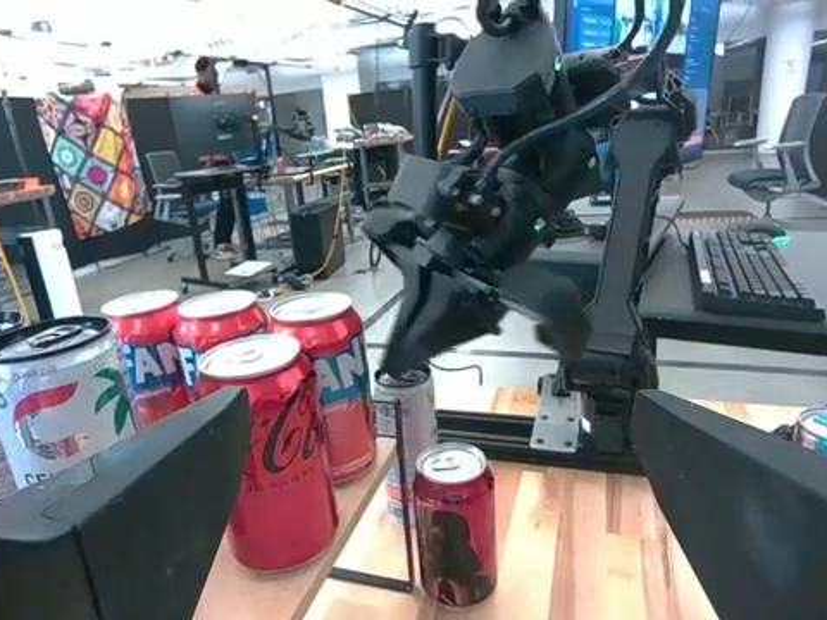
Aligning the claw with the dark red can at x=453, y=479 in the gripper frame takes thirty-five millimetres to the right and two hundred four millimetres down.
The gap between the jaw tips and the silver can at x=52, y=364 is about one hundred ninety-five millimetres.
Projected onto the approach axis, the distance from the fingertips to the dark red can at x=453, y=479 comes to two hundred fifty-six millimetres.
